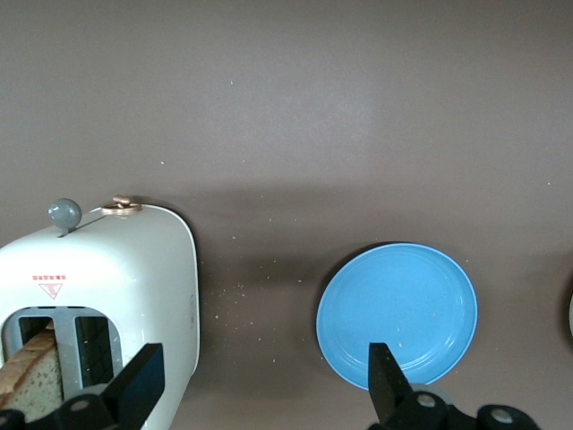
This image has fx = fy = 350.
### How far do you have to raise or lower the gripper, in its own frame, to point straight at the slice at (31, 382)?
down: 6.0 cm

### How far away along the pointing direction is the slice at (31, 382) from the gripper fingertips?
7.5 cm

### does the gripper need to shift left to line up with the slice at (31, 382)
yes

